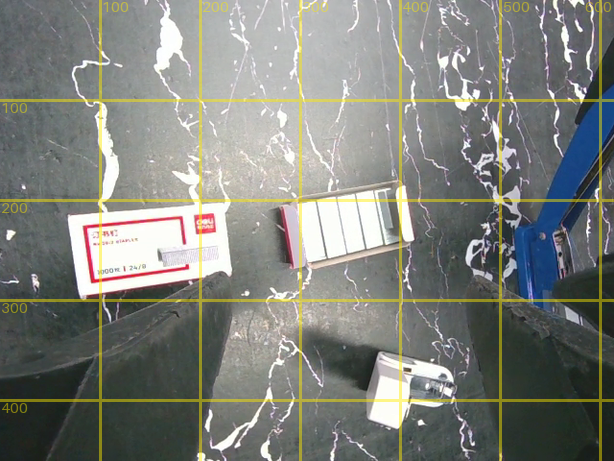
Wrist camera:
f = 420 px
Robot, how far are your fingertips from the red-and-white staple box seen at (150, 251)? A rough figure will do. 11 centimetres
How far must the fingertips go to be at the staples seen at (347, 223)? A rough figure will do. 10 centimetres
